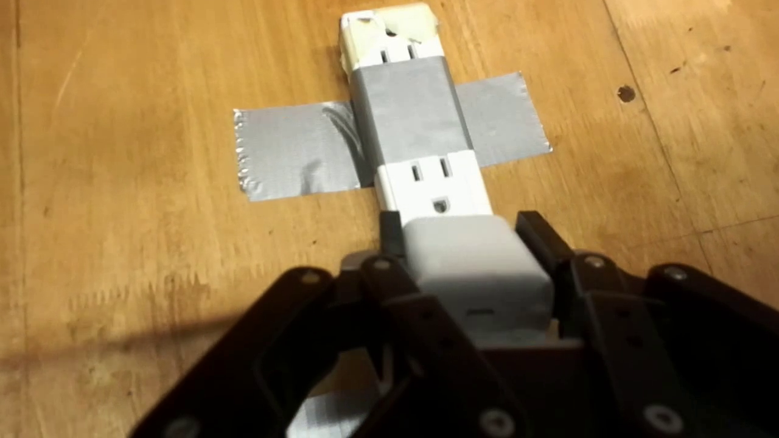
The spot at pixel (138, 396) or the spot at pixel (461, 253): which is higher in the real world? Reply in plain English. It's the spot at pixel (461, 253).
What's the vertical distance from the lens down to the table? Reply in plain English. The camera is at 20.5 cm.
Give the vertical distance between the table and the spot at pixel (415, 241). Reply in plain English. It's 4.6 cm up.
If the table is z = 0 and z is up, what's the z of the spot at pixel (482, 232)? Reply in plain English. Its height is 4.7 cm.
